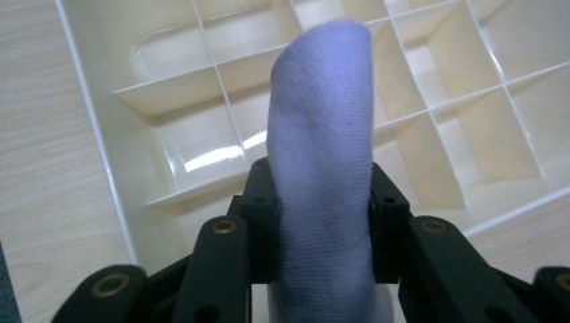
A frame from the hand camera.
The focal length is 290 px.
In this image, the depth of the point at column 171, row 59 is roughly 0.208 m.
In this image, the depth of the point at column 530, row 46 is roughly 0.220 m.
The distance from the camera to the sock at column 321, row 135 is 0.080 m.
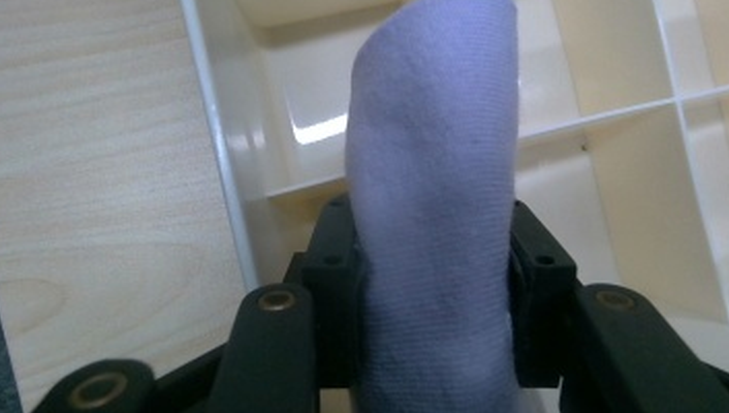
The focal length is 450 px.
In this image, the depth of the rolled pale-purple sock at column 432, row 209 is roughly 0.079 m.
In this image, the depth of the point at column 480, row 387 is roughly 0.076 m.
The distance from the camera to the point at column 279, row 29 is 0.159 m.
